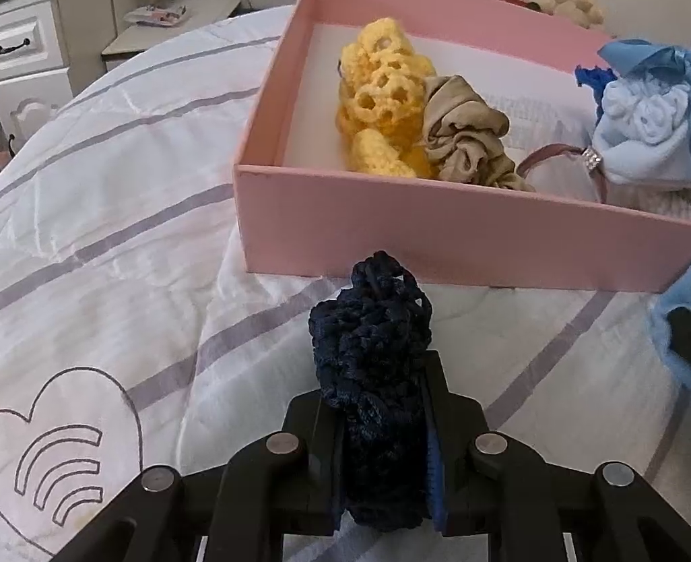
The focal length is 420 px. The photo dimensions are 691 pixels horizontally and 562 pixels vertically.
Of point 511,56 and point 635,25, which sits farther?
point 635,25

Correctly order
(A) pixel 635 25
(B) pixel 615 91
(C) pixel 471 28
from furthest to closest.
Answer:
1. (A) pixel 635 25
2. (C) pixel 471 28
3. (B) pixel 615 91

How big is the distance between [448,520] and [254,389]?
9.0cm

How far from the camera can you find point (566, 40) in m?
0.28

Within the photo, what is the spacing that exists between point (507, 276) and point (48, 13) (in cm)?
105.4

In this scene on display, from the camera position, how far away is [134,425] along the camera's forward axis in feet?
0.41

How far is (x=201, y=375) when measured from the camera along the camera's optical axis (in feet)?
0.46

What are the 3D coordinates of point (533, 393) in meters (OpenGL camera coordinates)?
(0.072, -0.045, -0.150)

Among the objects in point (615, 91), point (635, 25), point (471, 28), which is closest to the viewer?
point (615, 91)

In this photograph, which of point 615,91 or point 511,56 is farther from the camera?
point 511,56

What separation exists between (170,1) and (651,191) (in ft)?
4.74

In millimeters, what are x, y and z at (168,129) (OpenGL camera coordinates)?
(-102, 84, -216)

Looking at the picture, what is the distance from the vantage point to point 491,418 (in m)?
0.14

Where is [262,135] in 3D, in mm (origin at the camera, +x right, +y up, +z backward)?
(-33, 56, -158)

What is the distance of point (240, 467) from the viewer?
0.232 ft

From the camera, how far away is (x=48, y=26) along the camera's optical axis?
25.89 inches

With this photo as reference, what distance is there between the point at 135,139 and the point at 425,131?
0.16 metres

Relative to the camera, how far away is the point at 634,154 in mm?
161

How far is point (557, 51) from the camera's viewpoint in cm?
28.6

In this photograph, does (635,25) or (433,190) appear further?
(635,25)

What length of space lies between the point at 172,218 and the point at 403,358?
127 mm

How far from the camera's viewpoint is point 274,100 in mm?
175

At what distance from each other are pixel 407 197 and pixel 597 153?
130 millimetres
